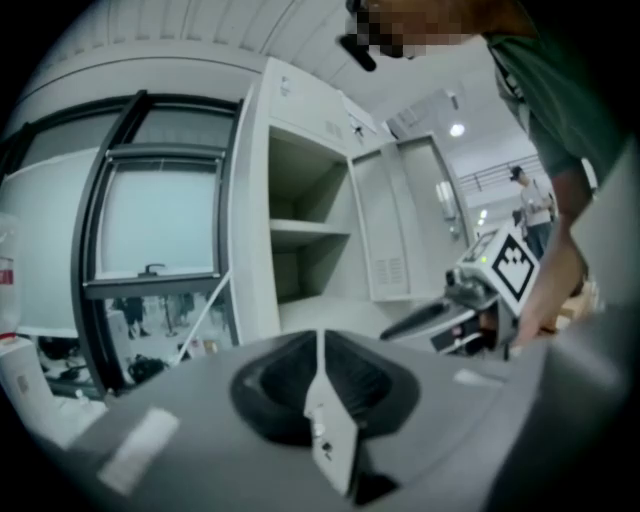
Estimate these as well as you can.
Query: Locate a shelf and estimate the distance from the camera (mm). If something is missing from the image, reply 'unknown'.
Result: x=305, y=261, 636 mm
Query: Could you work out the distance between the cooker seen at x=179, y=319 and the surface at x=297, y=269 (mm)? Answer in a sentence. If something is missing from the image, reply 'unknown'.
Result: unknown
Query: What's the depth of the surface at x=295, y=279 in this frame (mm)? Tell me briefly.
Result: 688 mm or so.
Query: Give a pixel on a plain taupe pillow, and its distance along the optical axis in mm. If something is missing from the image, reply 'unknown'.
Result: unknown
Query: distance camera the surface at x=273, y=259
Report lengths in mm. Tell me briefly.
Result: 647 mm from the camera.
